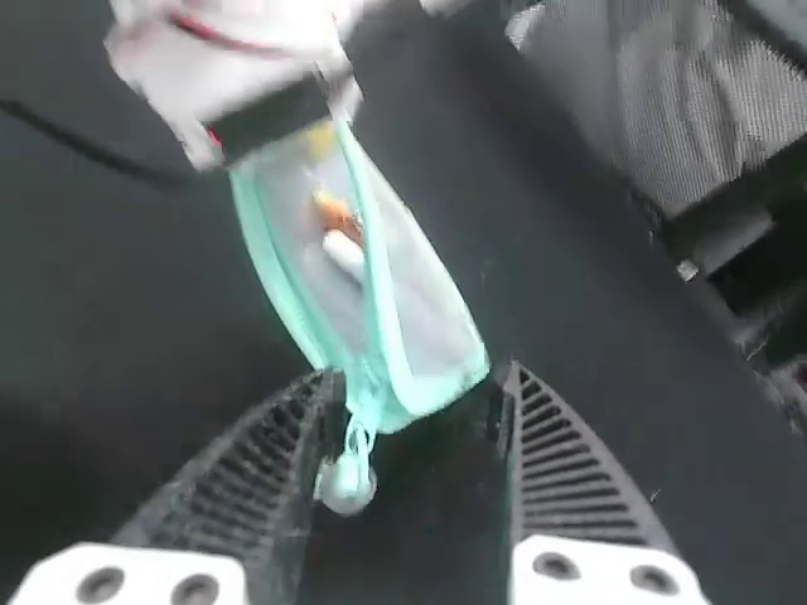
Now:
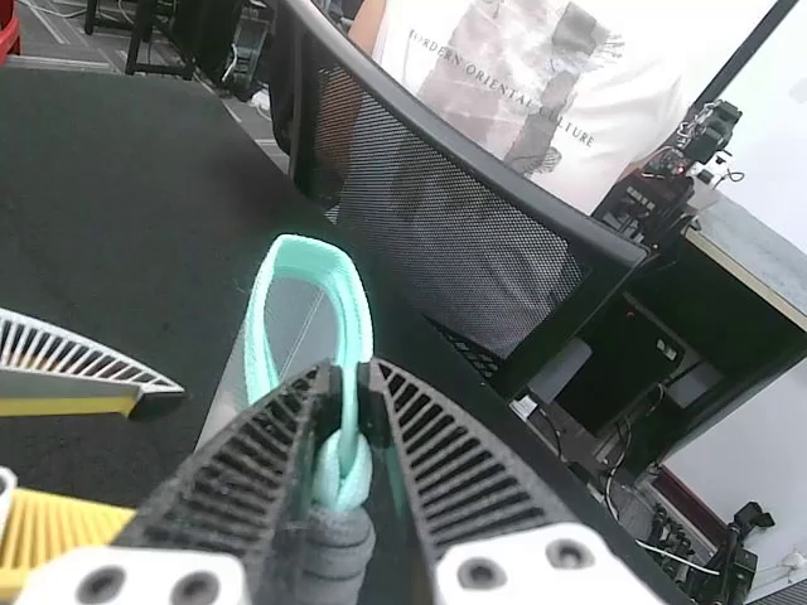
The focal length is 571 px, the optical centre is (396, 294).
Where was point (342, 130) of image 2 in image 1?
out of view
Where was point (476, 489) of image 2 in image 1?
on the gripper
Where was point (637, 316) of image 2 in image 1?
out of view
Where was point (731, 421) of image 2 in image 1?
out of view
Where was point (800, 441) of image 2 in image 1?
out of view
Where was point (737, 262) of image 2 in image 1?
out of view
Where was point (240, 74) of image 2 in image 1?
out of view
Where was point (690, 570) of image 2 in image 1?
out of view
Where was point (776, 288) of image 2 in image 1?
out of view
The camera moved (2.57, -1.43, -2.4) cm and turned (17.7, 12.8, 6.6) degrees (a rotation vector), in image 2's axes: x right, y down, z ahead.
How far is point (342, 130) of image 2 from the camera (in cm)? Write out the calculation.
In image 1: out of view, so can't triangulate
Depth ~ 71.7 cm
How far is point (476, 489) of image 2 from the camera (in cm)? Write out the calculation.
In image 1: it moves with the camera, so can't triangulate
Depth ~ 9.1 cm
